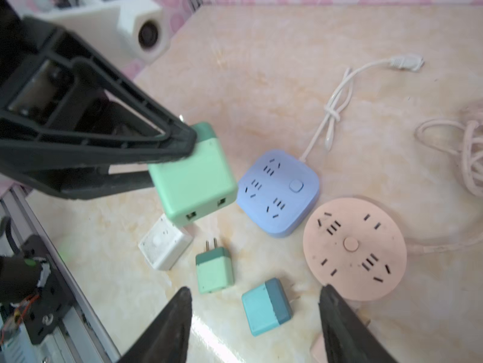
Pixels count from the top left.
(1) If the blue power strip stays put, which way does the green plug located at (197,175) go to reach it, right or left?
Solution: right
(2) Looking at the image, is the teal plug located at (267,306) to the left or to the right of the gripper's fingertips?
Solution: right
(3) In the wrist camera image, which vertical direction is the teal plug located at (267,306) from the green plug located at (197,175)? Reply with down or up.
Solution: down
(4) Is it true that advancing the gripper 0.015 m would make its fingertips undershoot the green plug located at (197,175)?
Solution: yes
